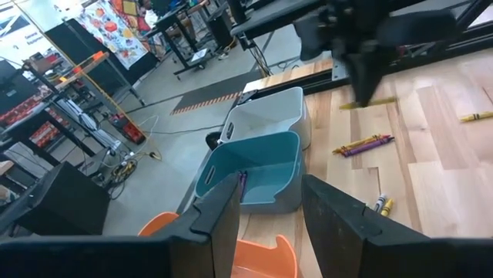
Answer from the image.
If this photo were placed immediately to the right of another photo, would the yellow crayon near <387, 205> be closer to the join than to this photo's outer edge?
no

Dragging the purple crayon near <367, 147> to the right in the image: away from the centre or toward the centre?
away from the centre

